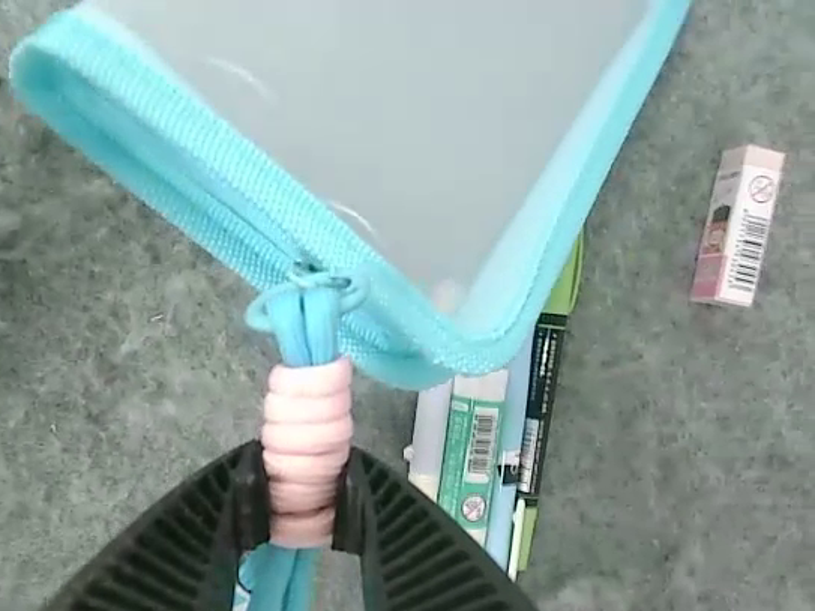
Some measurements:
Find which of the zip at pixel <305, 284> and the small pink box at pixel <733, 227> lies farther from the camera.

the small pink box

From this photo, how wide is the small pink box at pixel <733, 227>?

~2.4 centimeters

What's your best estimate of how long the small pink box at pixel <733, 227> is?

~6.4 centimeters

